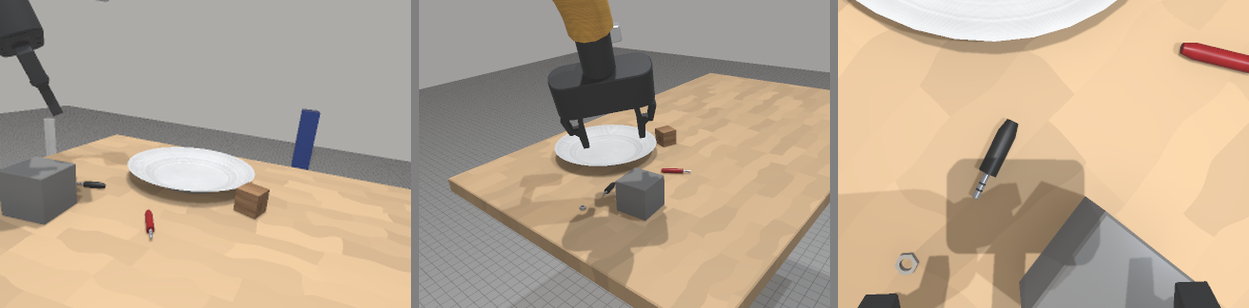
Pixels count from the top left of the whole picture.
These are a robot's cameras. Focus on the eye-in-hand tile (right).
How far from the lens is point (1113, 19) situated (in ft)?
0.835

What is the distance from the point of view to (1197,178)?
26.0 cm

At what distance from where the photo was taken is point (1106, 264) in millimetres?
201

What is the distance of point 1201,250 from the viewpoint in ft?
0.859

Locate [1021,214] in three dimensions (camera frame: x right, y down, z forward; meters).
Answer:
(-0.011, 0.032, 0.254)

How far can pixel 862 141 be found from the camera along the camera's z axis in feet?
0.810

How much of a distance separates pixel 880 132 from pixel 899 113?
0.044 ft

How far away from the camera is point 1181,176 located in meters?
0.260

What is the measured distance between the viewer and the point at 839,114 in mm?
246

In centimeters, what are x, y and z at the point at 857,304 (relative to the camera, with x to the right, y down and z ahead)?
(-9.2, 7.4, 24.9)

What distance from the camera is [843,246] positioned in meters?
0.248
